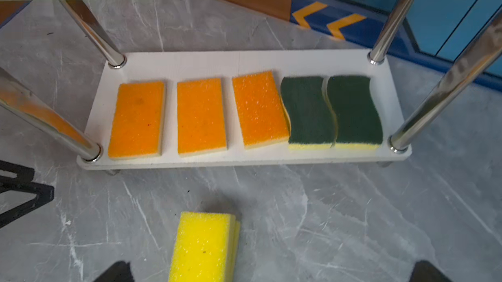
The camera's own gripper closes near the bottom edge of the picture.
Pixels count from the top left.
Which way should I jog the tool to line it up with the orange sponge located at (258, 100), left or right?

left

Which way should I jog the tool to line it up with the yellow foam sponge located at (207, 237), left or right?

left

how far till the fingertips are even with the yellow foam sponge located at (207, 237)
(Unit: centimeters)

19.7 cm

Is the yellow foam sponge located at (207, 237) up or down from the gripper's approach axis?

down

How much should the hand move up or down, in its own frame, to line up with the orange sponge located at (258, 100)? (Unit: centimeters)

down 7.6 cm

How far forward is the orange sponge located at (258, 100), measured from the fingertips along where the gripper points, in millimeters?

336 mm

